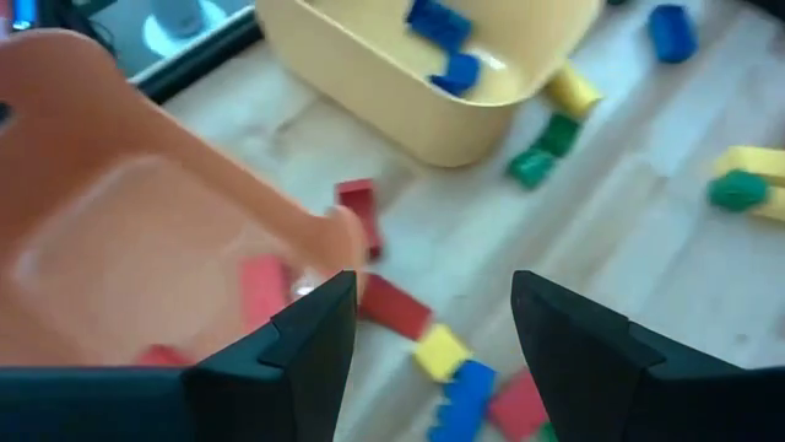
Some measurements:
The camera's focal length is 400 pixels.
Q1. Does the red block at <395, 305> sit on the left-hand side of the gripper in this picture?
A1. yes

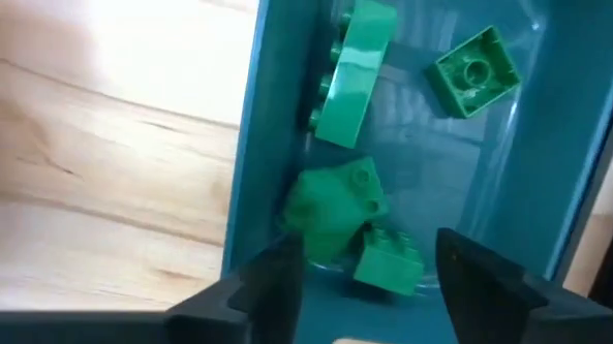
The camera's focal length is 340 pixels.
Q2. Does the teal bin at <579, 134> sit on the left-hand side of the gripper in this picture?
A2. no

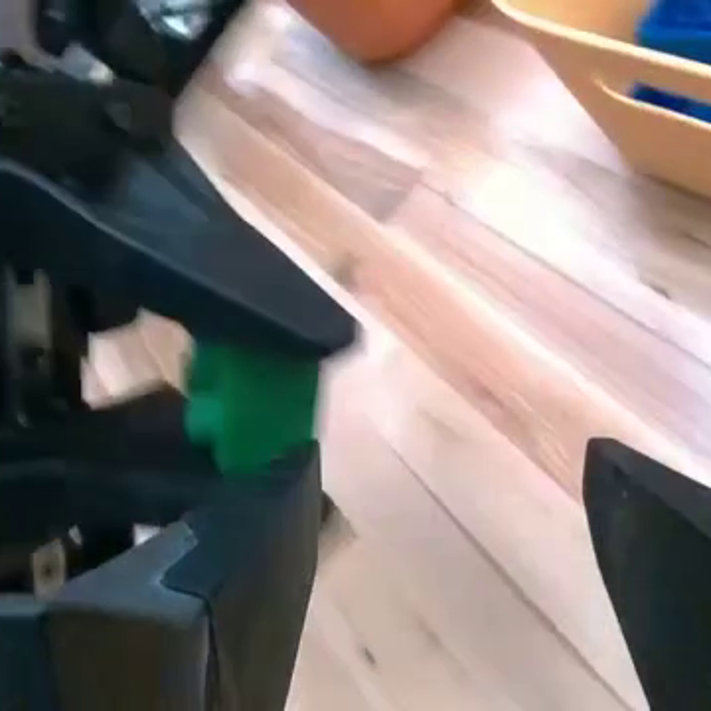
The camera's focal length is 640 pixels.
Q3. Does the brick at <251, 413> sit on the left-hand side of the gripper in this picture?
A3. yes

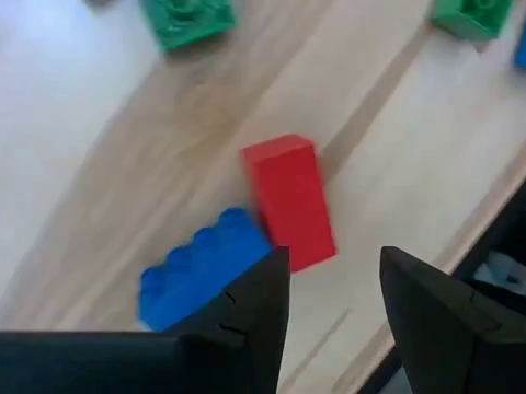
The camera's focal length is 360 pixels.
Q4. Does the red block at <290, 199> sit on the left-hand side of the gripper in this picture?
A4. yes

